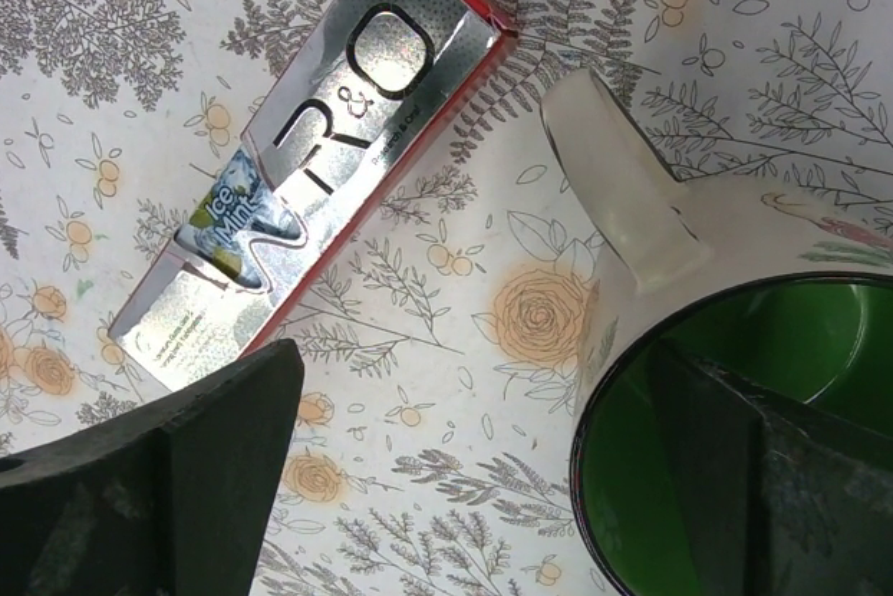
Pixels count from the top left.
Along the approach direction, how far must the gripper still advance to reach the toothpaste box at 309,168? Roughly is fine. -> 3 in
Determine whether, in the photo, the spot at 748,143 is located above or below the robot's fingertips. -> Above
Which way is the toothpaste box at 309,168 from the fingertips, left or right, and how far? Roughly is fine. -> 2 in to the left
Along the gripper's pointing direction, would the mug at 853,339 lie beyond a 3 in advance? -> No
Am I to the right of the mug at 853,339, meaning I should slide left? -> No
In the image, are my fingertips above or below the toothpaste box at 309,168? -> Below
